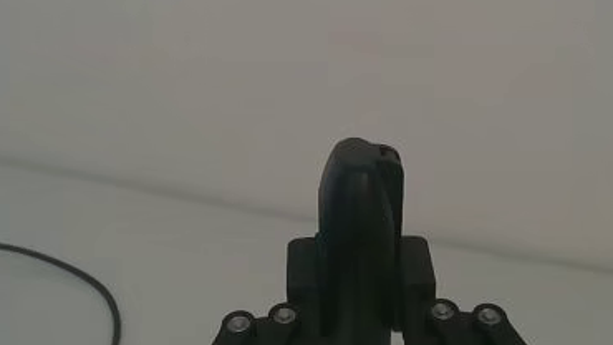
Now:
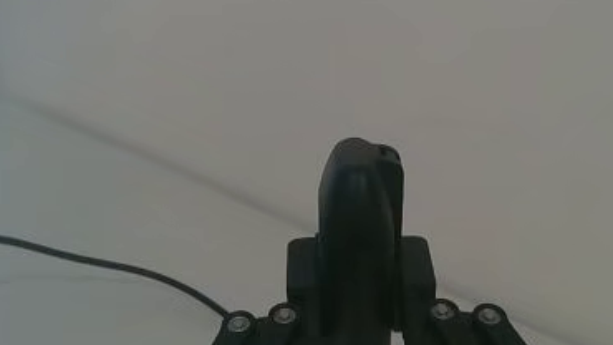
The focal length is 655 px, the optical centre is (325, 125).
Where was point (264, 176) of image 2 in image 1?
[74, 130]
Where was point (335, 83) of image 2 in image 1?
[118, 34]
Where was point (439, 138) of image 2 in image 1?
[214, 66]
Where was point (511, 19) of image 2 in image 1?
out of view
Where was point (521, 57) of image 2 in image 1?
out of view
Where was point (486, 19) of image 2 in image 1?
out of view
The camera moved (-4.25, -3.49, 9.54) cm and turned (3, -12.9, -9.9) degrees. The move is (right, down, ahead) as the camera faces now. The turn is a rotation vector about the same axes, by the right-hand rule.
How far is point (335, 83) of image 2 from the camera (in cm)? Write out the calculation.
Same point in image 1: (118, 34)
Lens distortion: small
Without the rotation = (118, 34) rotated by (-3, 12.9, 9.9) degrees = (287, 52)
Shift in x = 287 - 335 = -48 px
Pixels from centre = 287 - 325 = -38 px
Depth = (focal length * move right - pixels from centre * move ahead) / shift = (655 * (-4.25) - (-38) * 9.54) / (-48) = (-2783.75 - (-362.52)) / (-48) = -2421.23 / (-48) = 50.4 cm
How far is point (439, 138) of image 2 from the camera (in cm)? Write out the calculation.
Same point in image 1: (214, 66)
Lens distortion: small
Without the rotation = (214, 66) rotated by (-3, 12.9, 9.9) degrees = (371, 96)
Shift in x = 371 - 439 = -68 px
Pixels from centre = 371 - 325 = 46 px
Depth = (focal length * move right - pixels from centre * move ahead) / shift = (655 * (-4.25) - 46 * 9.54) / (-68) = (-2783.75 - 438.84) / (-68) = -3222.59 / (-68) = 47.4 cm
